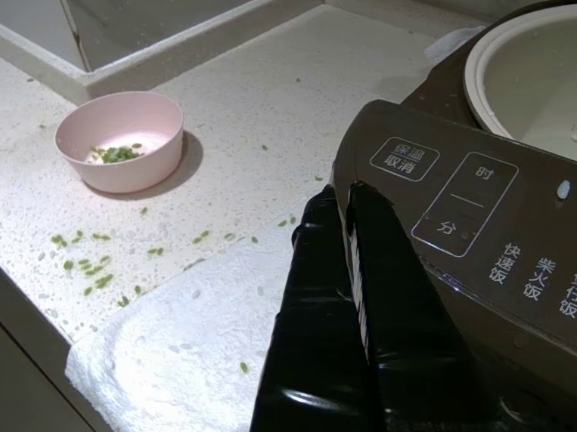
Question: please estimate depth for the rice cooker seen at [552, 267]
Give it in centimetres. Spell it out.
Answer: fourteen centimetres

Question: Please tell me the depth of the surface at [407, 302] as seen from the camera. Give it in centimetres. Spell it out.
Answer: nine centimetres

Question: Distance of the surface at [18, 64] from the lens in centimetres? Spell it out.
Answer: sixty-three centimetres

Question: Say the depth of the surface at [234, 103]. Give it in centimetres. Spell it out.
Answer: fifty-seven centimetres

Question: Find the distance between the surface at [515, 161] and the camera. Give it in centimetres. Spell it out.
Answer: seventeen centimetres

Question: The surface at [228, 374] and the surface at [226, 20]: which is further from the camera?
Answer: the surface at [226, 20]

